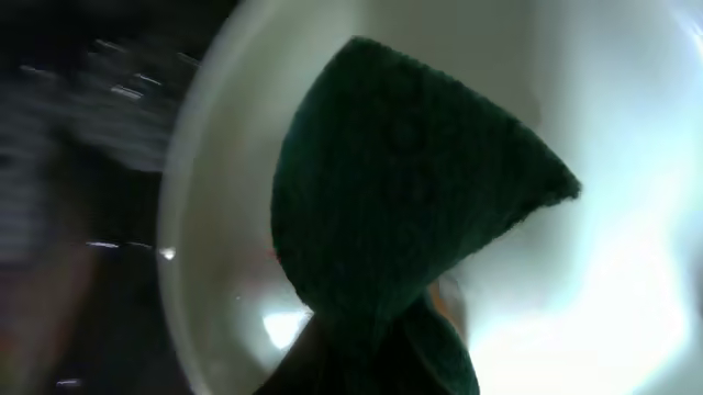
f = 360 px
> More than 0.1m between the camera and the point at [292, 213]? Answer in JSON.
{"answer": false}
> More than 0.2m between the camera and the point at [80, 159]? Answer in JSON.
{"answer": false}
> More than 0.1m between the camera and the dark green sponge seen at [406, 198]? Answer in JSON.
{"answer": false}
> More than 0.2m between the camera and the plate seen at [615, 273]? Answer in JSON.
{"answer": false}
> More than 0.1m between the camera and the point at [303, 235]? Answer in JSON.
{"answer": false}
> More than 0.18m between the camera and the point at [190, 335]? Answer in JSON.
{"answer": false}
